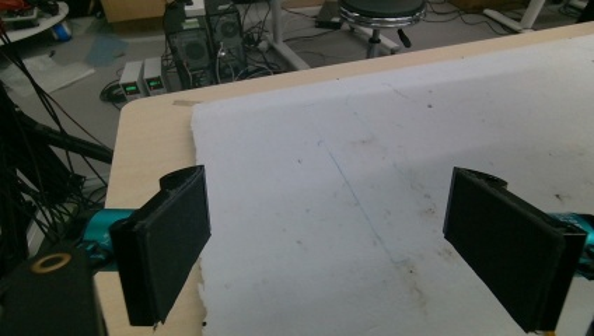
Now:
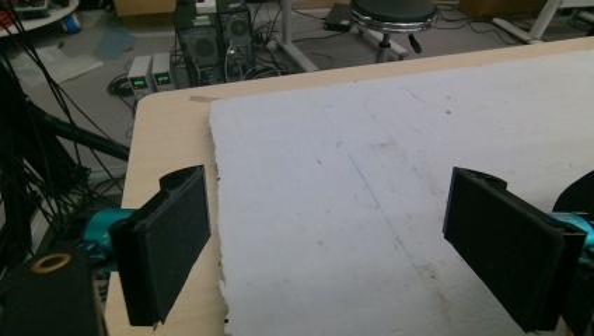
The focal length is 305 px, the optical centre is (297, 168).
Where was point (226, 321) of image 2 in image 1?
[204, 324]
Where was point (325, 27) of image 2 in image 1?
[316, 25]
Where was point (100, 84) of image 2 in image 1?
[92, 91]
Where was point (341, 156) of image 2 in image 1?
[321, 154]
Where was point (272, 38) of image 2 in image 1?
[263, 38]
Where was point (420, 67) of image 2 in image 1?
[403, 62]
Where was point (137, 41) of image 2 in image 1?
[129, 46]
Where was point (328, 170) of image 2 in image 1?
[308, 169]
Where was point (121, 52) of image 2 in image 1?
[112, 58]
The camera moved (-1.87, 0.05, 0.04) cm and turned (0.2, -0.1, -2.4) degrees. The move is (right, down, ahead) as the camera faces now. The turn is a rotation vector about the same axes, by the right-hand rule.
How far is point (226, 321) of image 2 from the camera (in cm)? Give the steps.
Match in image 1: (204, 324)
Lens distortion: small
Corrected for the turn = (204, 324) rotated by (-0.2, 0.1, 2.4) degrees = (198, 321)
Parallax in x = 198 - 226 = -28 px
Pixels from centre = 198 - 297 = -99 px
Depth = (focal length * move right - pixels from centre * move ahead) / parallax = (305 * (-1.87) - (-99) * 0.04) / (-28) = (-570.35 - (-3.96)) / (-28) = -566.39 / (-28) = 20.2 cm
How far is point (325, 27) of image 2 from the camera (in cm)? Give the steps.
Match in image 1: (316, 25)
Lens distortion: small
Corrected for the turn = (316, 25) rotated by (-0.2, 0.1, 2.4) degrees = (322, 27)
Parallax in x = 322 - 325 = -3 px, too small to triangulate
Depth by eye: about 213.4 cm
